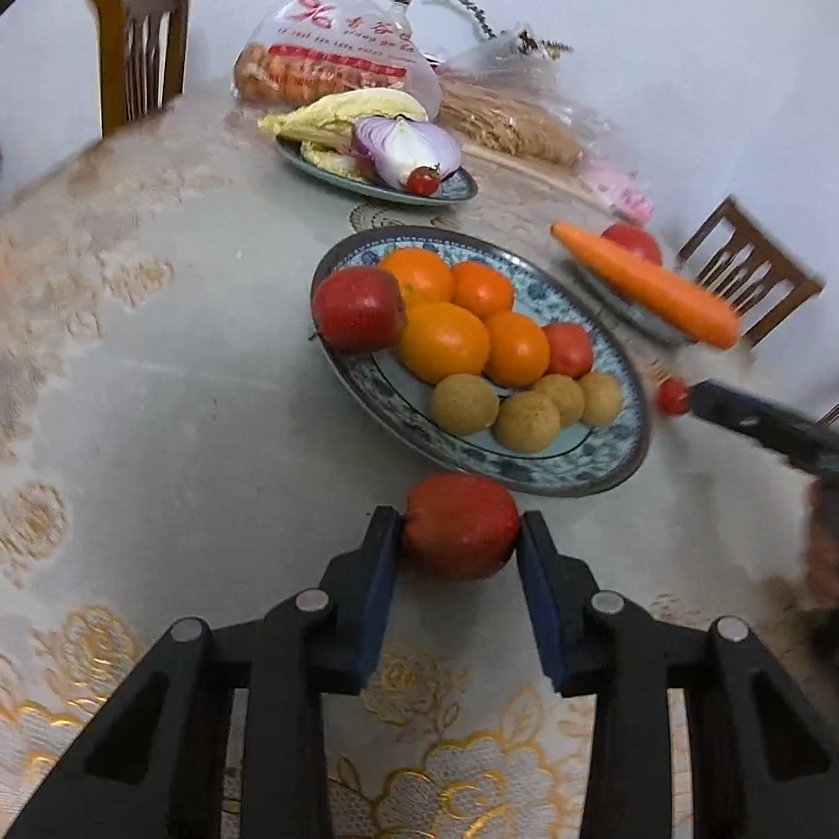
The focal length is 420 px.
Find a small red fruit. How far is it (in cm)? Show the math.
Position in the image: (358, 312)
Edges: (312, 315), (403, 305)
Size in the image = √((403 - 312)² + (315 - 305)²) = 92 px
True size ≈ 3.0 cm
Depth = focal length · true size / size in the image = 420 · 3.0 / 92 = 13.7 cm
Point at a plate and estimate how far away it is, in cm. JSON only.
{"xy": [585, 462], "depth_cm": 17.3}
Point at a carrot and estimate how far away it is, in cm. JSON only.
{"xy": [697, 312], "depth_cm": 29.1}
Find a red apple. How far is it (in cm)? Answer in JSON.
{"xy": [631, 237], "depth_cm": 32.6}
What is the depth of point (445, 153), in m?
0.275
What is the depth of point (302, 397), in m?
0.149
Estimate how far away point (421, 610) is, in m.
0.118
